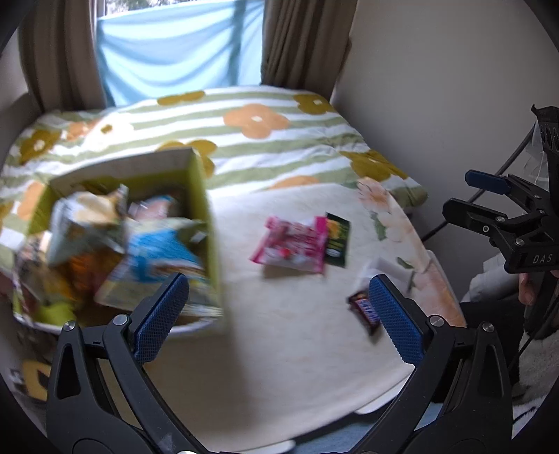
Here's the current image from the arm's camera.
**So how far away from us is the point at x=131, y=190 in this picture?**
around 30.6 centimetres

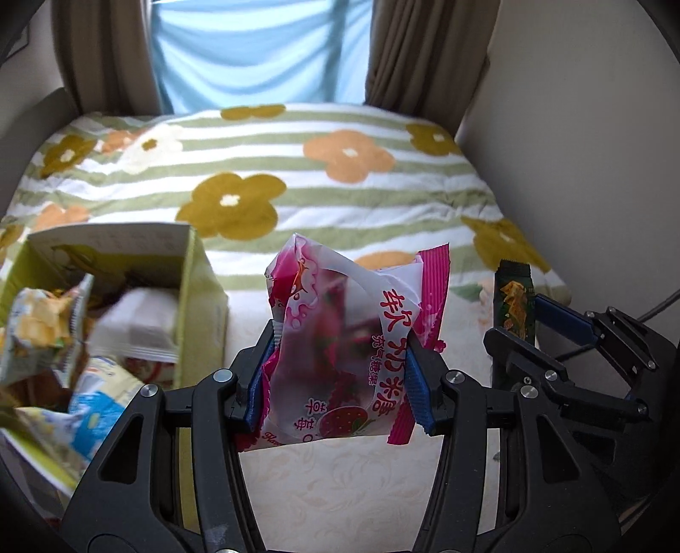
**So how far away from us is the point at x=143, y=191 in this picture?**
around 59.9 centimetres

